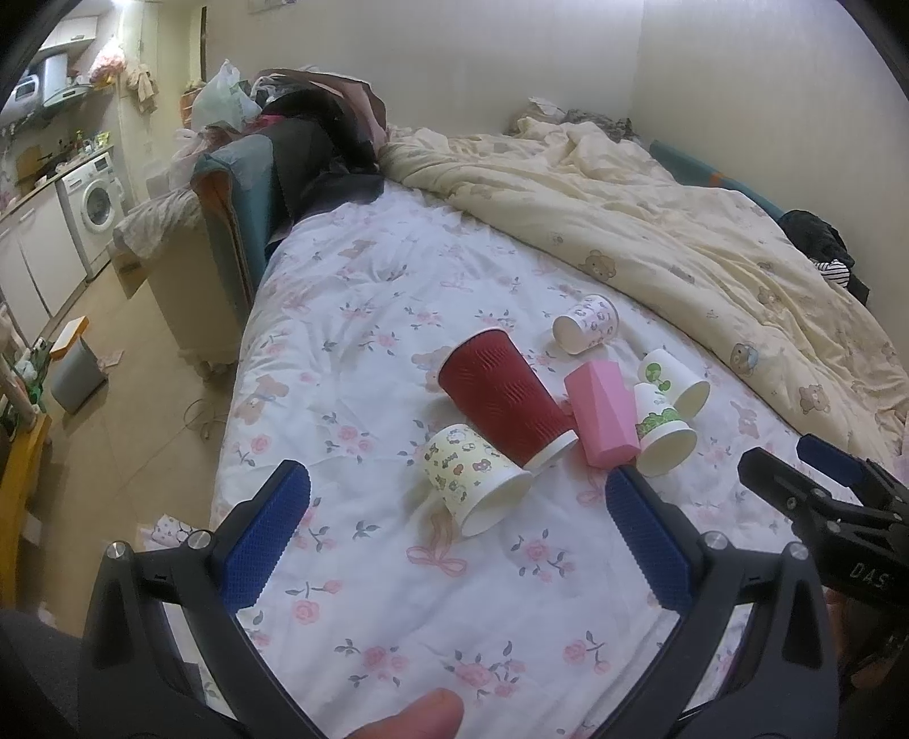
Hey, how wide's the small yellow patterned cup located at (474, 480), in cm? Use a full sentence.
In reality, the small yellow patterned cup located at (474, 480) is 5.9cm wide.

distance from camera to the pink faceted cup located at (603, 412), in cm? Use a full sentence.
The estimated depth of the pink faceted cup located at (603, 412) from the camera is 30.9cm.

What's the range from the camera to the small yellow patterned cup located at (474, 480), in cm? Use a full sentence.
From the viewpoint of this photo, the small yellow patterned cup located at (474, 480) is 23.7cm away.

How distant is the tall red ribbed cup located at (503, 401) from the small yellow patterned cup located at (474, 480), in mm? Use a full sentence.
The distance from the small yellow patterned cup located at (474, 480) to the tall red ribbed cup located at (503, 401) is 87mm.

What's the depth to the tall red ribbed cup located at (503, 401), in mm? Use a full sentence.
Relative to the camera, the tall red ribbed cup located at (503, 401) sits at a depth of 303mm.

